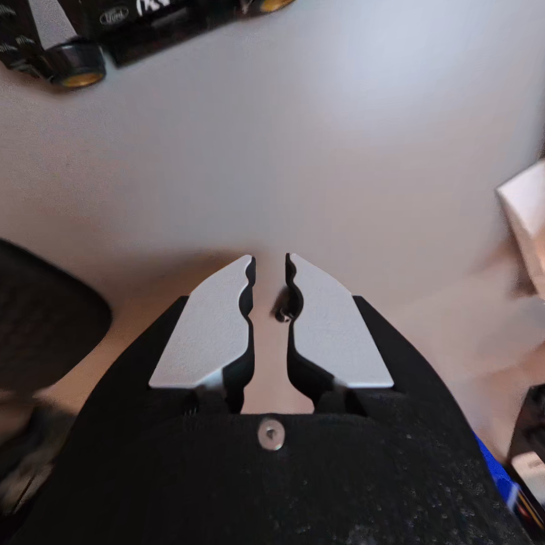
The distance between the lens and the spot at pixel (31, 494) is 1865 mm.
The spot at pixel (393, 134) has a depth from the camera of 140 mm.
Going straight from the spot at pixel (207, 164) to the spot at pixel (393, 134) covers 114 mm.
Comparing how far the spot at pixel (207, 164) and the spot at pixel (494, 532) are from the camera, the farther is the spot at pixel (207, 164).
